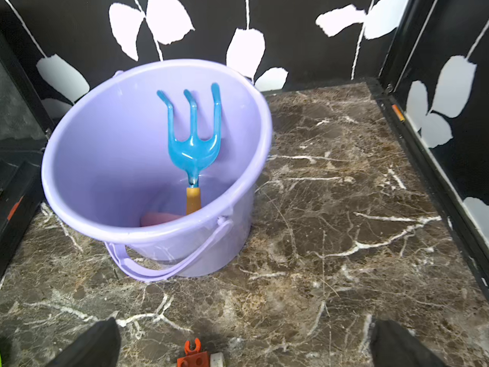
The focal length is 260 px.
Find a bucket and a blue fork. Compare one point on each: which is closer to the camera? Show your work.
Bucket: at (99, 151), depth ≈ 29.4 cm
Blue fork: at (194, 140), depth ≈ 32.4 cm
Depths: 29.4 < 32.4
Closer to the camera: bucket
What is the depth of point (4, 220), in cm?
40.1
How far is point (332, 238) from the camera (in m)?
0.36
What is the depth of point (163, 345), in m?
0.31
